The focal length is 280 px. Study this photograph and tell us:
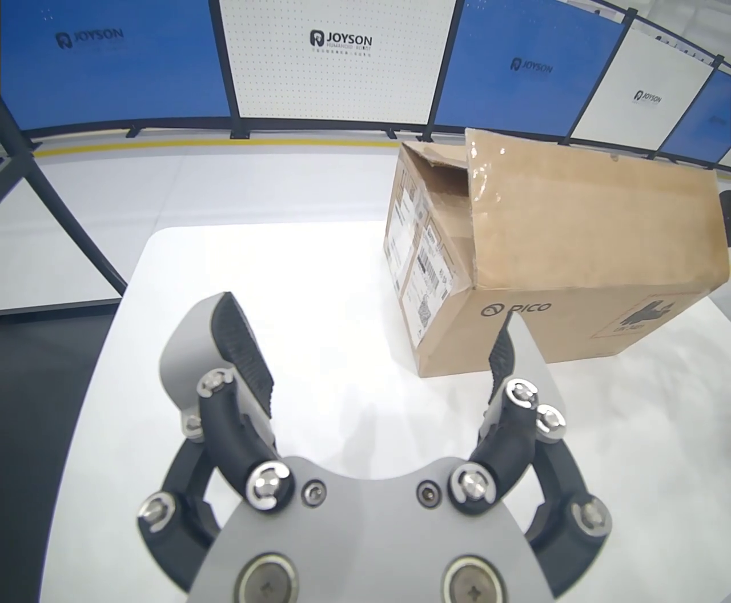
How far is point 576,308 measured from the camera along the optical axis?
0.238 metres

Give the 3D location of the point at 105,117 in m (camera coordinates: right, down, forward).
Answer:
(-1.819, -1.256, 1.689)

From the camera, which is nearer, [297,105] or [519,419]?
[519,419]

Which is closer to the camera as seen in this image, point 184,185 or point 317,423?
point 317,423

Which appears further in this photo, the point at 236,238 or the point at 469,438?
the point at 236,238

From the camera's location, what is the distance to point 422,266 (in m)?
0.274

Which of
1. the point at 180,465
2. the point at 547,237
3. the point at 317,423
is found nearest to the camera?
the point at 180,465

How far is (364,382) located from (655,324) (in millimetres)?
355

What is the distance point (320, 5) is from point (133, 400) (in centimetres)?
226.1

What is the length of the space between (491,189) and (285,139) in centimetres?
226.0

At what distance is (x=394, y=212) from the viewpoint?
0.342 meters

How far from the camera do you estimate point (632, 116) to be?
2.395 m

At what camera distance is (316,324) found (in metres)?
0.353

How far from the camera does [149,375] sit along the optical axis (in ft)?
0.942

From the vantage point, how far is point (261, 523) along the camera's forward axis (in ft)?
0.173

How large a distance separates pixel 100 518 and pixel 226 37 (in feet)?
7.633

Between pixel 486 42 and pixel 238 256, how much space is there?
2.499 m

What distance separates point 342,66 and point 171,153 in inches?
50.99

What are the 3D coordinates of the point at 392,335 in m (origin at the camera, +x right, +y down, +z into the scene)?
(0.026, 0.043, 0.355)

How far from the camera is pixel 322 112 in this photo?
1982mm

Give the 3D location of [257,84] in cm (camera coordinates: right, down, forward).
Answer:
(-78.0, -146.9, 176.6)

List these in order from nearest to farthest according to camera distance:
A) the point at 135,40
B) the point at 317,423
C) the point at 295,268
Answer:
the point at 317,423
the point at 295,268
the point at 135,40

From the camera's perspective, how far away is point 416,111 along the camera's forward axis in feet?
6.916
